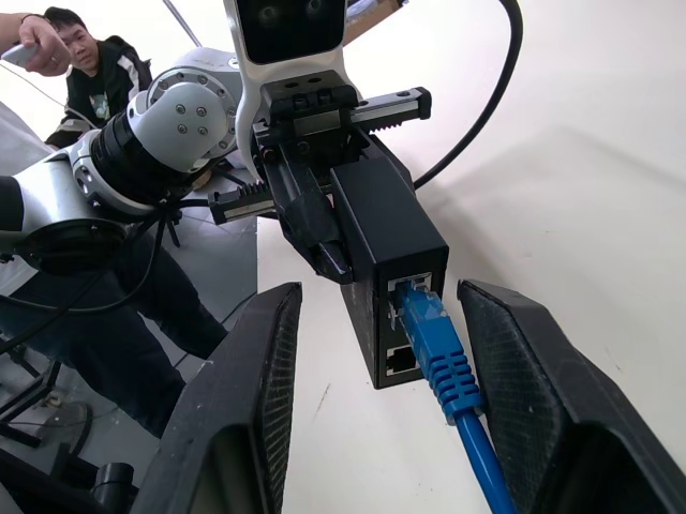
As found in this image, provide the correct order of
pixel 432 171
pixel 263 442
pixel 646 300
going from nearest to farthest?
1. pixel 263 442
2. pixel 646 300
3. pixel 432 171

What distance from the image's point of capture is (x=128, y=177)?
26.0 cm

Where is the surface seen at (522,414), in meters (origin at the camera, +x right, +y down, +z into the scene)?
(0.030, 0.025, 0.067)

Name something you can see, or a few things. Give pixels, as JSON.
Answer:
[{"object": "person", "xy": [79, 60]}, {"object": "blue Ethernet cable", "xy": [438, 359]}]

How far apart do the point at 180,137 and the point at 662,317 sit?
249 mm

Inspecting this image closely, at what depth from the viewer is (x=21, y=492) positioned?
0.367 meters

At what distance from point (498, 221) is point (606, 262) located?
0.063 meters

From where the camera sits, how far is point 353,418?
8.01 inches

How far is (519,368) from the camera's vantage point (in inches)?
2.69

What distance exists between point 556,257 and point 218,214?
163 millimetres

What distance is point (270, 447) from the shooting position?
0.064 meters

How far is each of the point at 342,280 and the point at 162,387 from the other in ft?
2.681

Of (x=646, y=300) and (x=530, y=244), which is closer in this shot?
(x=646, y=300)

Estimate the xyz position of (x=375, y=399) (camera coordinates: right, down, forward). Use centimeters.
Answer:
(1.8, 6.9, 20.4)

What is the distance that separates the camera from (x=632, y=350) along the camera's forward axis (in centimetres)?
16.1

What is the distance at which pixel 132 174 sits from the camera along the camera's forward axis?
25.8cm

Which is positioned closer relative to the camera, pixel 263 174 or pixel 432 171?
pixel 263 174

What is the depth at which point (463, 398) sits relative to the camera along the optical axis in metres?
0.086
